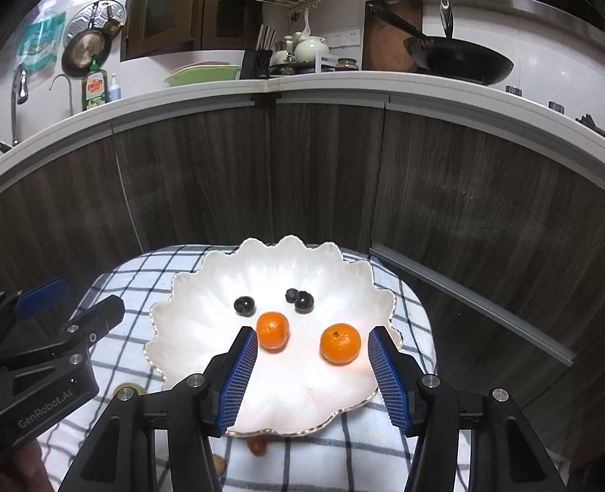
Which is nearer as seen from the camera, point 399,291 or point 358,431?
point 358,431

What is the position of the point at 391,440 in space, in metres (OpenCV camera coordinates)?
(0.086, 0.189, 0.181)

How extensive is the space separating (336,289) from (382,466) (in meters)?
0.233

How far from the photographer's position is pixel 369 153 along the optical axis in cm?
50.2

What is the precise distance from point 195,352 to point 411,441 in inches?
10.39

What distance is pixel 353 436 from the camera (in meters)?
0.192

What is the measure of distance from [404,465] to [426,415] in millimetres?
191

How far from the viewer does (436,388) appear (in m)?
0.065

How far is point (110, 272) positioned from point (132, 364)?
0.824ft

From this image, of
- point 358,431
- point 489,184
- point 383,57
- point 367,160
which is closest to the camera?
point 358,431

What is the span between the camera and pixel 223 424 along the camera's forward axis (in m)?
0.061

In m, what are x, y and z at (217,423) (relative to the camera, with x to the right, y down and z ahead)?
(-0.026, 0.051, 0.058)

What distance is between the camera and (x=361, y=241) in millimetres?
613

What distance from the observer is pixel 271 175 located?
2.565 feet

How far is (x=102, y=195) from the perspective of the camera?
44.7 centimetres

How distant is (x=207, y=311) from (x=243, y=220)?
0.496 meters

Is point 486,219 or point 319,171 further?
point 319,171

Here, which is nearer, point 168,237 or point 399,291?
point 399,291

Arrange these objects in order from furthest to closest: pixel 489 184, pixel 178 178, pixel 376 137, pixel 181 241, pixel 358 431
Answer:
pixel 181 241 → pixel 178 178 → pixel 376 137 → pixel 489 184 → pixel 358 431

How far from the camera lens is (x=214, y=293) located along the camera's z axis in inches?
13.51

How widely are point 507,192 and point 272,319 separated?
0.416 meters

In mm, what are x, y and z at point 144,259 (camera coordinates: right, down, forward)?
(-328, 22, 452)

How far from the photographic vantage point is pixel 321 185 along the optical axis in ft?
2.098
